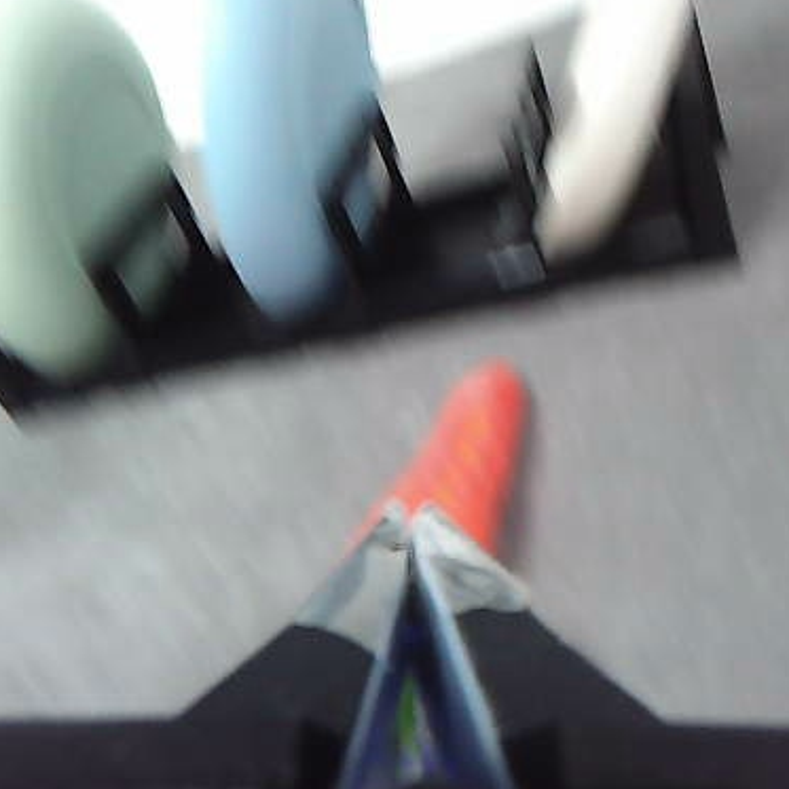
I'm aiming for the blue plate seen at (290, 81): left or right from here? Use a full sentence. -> With respect to the fingers, the blue plate seen at (290, 81) is located on the left.
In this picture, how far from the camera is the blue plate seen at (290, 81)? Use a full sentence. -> Seen from the camera, the blue plate seen at (290, 81) lies at a depth of 39.7 cm.
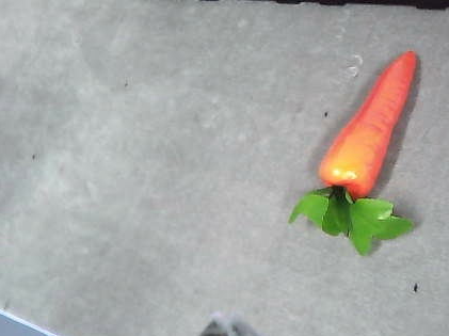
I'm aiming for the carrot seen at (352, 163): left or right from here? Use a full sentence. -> With respect to the fingers, the carrot seen at (352, 163) is located on the right.
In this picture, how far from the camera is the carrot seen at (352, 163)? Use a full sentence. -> Seen from the camera, the carrot seen at (352, 163) lies at a depth of 35.4 cm.
